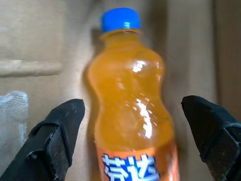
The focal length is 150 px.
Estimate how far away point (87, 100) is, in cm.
12.9
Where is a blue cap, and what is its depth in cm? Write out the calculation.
Pixel: (120, 19)
Edges: (118, 7), (120, 29)
Span in pixels = sqrt((120 - 118)^2 + (29 - 7)^2) = 22 px
Real span ≈ 1.6 cm
Distance from the camera = focal length * real span / span in pixels = 150 * 1.6 / 22 = 10.9 cm
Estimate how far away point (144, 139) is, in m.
0.088
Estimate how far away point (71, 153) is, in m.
0.078
